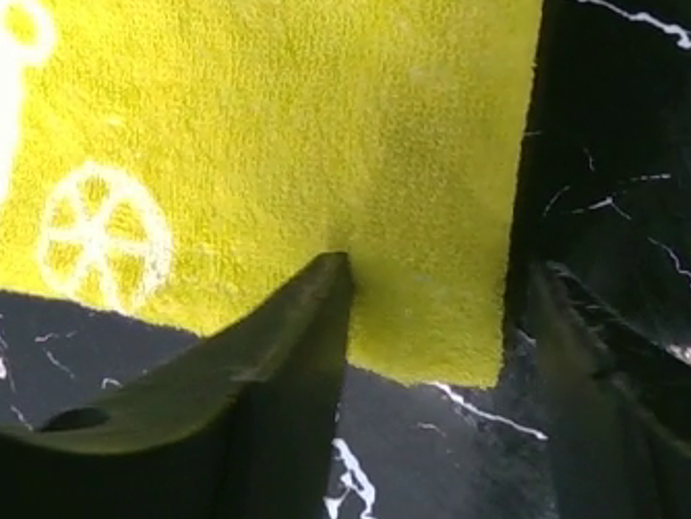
> Could you estimate how far the point at (518, 73) is from the camera?
13 centimeters
> Tell me if the point at (516, 273) is beyond 30 centimeters from the camera.
no
> Report the depth value at the point at (524, 178).
14 centimeters
> Seen from the camera, which is farther off, the point at (102, 209) or the point at (274, 381)?
the point at (102, 209)
> how far away is the point at (543, 292) from the camera in this shot
13 centimeters
> how far away is the point at (365, 249) from the camera in this shot
14 centimeters
